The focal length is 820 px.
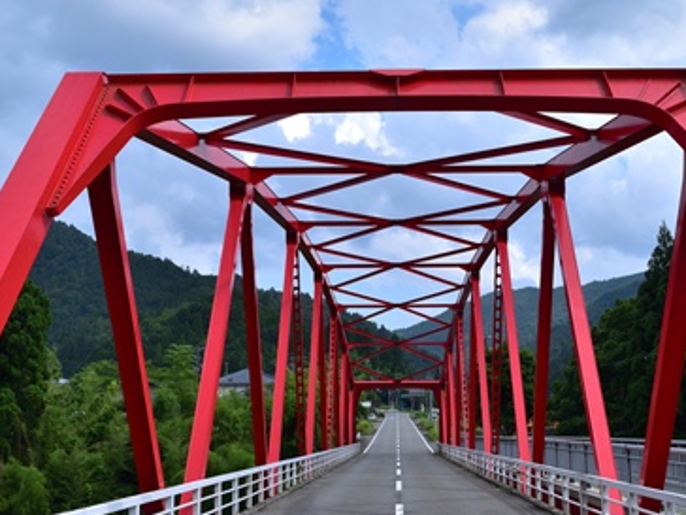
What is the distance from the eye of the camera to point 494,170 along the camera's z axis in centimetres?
1778

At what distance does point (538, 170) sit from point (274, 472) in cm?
990

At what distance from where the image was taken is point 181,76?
11295 millimetres

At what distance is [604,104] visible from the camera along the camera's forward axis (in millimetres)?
10709

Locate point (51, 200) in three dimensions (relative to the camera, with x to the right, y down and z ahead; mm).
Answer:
(-3163, -617, 9030)

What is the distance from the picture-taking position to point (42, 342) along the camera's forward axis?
3848cm

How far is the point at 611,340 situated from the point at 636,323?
248 inches

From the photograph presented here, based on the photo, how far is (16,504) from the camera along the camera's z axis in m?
33.0

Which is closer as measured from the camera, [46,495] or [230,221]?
[230,221]

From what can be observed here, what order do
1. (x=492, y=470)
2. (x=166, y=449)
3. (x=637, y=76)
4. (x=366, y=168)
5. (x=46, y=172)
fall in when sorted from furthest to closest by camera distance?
(x=166, y=449)
(x=492, y=470)
(x=366, y=168)
(x=637, y=76)
(x=46, y=172)

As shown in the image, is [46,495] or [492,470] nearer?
[492,470]

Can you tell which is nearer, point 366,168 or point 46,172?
point 46,172

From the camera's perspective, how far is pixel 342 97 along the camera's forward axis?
11.1 meters

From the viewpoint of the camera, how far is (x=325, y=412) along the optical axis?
136 ft

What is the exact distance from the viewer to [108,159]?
407 inches

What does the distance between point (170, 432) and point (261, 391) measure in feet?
95.1

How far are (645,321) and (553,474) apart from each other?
117 ft

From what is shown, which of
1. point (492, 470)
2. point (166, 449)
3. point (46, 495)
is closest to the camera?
point (492, 470)

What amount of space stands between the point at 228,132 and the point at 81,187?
542 centimetres

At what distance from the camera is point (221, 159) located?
17.1m

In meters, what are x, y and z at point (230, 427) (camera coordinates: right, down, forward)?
(-6.83, 10.37, 50.33)

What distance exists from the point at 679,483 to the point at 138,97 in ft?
38.3

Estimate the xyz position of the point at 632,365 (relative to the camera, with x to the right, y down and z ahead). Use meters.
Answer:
(17.82, 6.61, 49.53)
